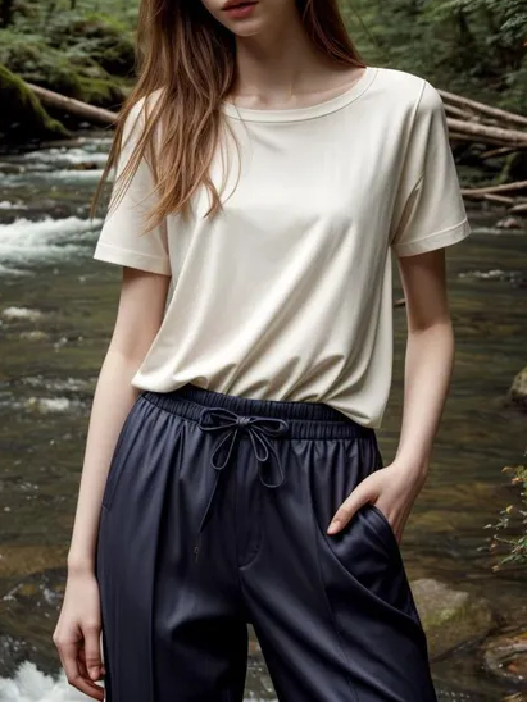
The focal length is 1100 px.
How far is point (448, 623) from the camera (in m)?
3.967
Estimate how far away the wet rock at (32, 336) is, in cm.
803.1
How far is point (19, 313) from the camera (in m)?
8.648
